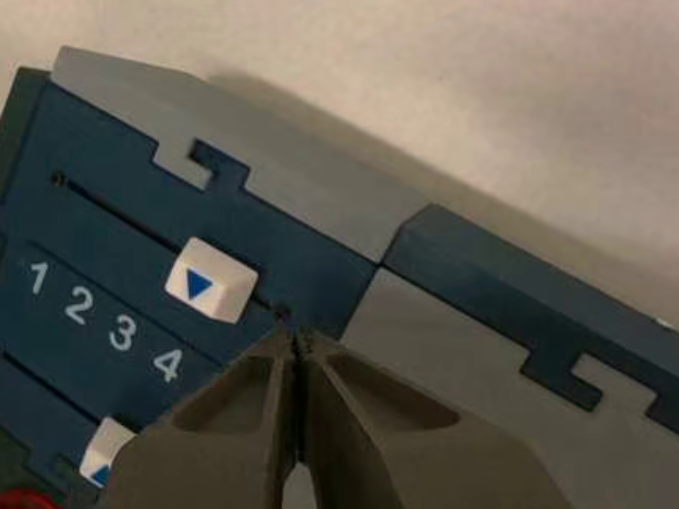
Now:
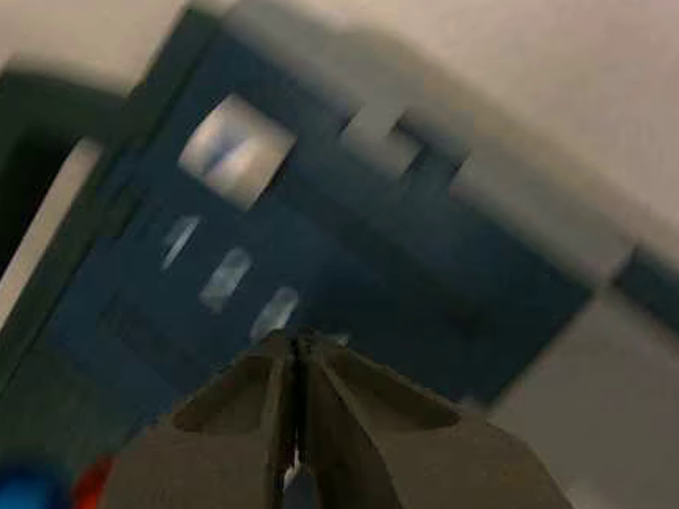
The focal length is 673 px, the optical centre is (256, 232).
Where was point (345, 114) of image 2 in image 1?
[154, 139]
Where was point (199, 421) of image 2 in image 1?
on the gripper
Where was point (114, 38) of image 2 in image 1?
hidden
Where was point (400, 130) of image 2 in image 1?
[199, 144]
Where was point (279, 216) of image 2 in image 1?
[113, 238]
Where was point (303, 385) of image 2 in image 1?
on the gripper
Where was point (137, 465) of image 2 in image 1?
on the gripper
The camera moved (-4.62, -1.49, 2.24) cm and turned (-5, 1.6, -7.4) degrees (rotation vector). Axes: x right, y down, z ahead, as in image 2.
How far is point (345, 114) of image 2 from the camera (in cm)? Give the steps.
Same point in image 1: (154, 139)
Lens distortion: small
Corrected for the turn = (154, 139) rotated by (5, -1.6, 7.4) degrees = (150, 64)
Shift in x = 150 - 345 = -195 px
Pixels from centre = 150 - 256 = -106 px
Depth = (focal length * move right - pixels from centre * move ahead) / shift = (673 * (-4.62) - (-106) * 2.24) / (-195) = (-3109.26 - (-237.44)) / (-195) = -2871.82 / (-195) = 14.7 cm
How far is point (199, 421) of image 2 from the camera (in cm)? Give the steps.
Same point in image 1: it moves with the camera, so can't triangulate
Estimated depth ≈ 9.3 cm
